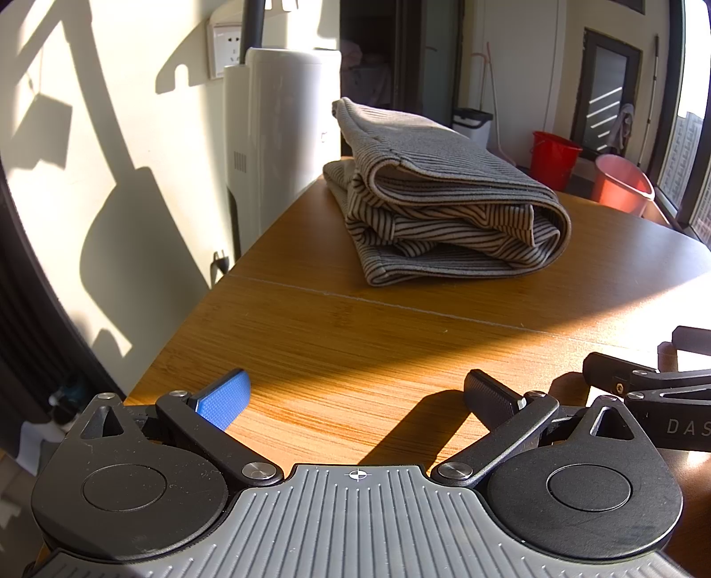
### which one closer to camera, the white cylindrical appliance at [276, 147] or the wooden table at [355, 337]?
The wooden table

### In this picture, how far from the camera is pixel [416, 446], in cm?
11.8 centimeters

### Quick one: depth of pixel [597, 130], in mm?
1546 millimeters

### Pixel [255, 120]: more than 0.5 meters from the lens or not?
No

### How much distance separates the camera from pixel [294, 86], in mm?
241 millimeters

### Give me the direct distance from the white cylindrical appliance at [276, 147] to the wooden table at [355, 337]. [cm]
21.3 centimeters

